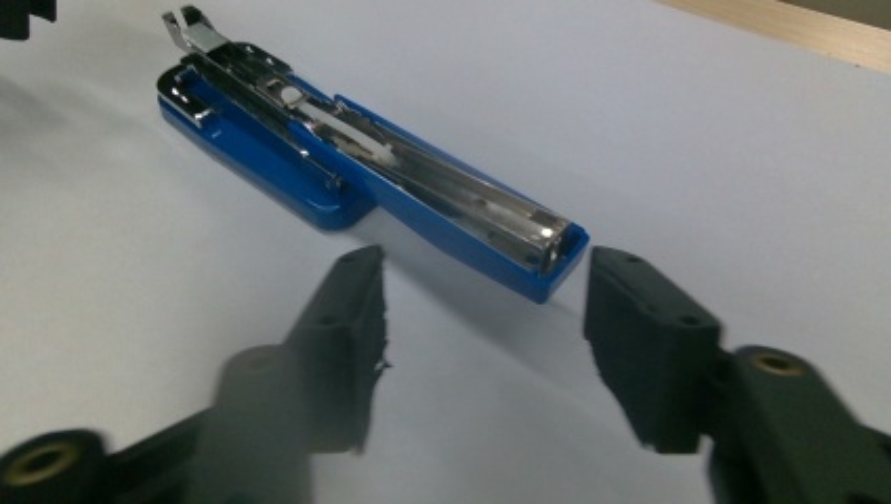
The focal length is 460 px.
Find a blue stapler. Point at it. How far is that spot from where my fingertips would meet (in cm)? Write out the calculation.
Where the fingertips would meet: pixel (480, 278), depth ≈ 11.2 cm
Blue stapler: pixel (335, 162), depth ≈ 16.4 cm
Ahead = object depth - fingertip depth = 16.4 - 11.2 = 5.2 cm
Right of the fingertips ≈ -4.8 cm
Down from the fingertips ≈ -3.8 cm
Straight-line distance = √(ahead² + right² + down²) = √(5.2² + (-4.8)² + (-3.8)²) = 8.0 cm
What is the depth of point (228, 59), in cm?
19.9
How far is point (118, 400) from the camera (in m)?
0.140
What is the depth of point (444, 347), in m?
0.149
